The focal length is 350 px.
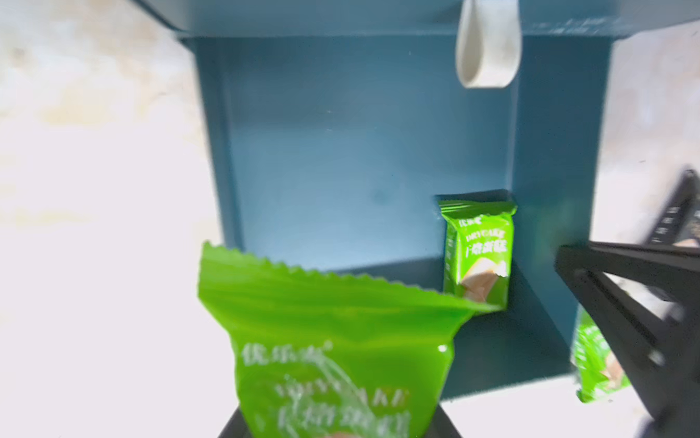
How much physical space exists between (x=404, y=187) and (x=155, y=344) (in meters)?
0.184

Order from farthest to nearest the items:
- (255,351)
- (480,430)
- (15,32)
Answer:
(480,430)
(15,32)
(255,351)

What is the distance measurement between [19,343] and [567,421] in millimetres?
410

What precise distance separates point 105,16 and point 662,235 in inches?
15.40

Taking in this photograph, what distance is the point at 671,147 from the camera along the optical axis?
27.2cm

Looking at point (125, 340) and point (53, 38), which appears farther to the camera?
point (125, 340)

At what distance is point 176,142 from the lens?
189mm

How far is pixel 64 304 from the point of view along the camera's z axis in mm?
199

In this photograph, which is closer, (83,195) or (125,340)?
(83,195)

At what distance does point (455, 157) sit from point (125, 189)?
201 millimetres

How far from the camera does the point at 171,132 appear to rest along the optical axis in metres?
0.187

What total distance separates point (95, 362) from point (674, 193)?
0.422 meters

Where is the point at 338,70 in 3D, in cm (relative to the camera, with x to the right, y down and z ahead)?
(-0.7, -7.9, 19.4)

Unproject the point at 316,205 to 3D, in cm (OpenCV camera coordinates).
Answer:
(-2.1, -0.8, 21.4)

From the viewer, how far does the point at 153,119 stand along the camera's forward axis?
18.3 cm

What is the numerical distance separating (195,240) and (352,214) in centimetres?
9.8

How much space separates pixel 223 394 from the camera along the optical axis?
0.790ft

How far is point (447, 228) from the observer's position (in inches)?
9.44

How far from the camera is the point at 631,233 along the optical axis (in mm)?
285

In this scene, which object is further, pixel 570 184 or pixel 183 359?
pixel 183 359

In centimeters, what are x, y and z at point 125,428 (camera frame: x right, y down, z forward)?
(-15.1, 13.0, 23.1)

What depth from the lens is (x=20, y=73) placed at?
0.161 metres

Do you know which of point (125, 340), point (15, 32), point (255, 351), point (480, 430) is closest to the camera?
point (255, 351)
